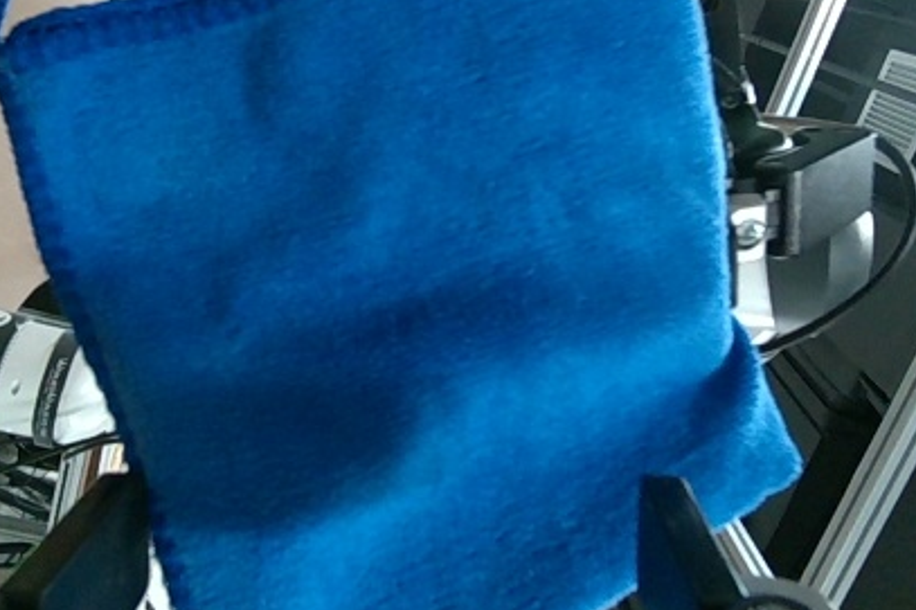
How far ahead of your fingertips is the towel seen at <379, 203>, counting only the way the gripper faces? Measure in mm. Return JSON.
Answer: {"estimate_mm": 8}
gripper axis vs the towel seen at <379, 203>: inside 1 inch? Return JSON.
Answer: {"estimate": false}
